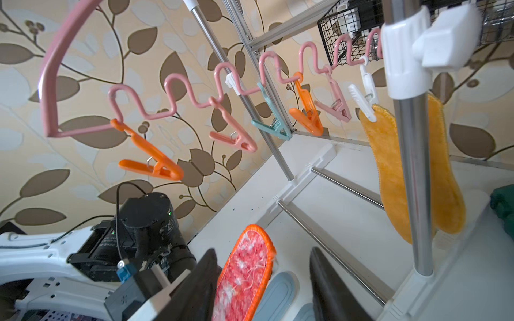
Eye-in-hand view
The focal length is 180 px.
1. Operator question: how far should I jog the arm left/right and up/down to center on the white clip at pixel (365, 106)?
13.0cm right and 4.0cm up should do it.
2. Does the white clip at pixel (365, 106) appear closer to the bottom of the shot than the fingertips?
No.
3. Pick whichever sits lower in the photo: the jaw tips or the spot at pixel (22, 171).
The jaw tips are lower in the photo.
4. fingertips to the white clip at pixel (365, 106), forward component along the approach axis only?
17.0cm forward.
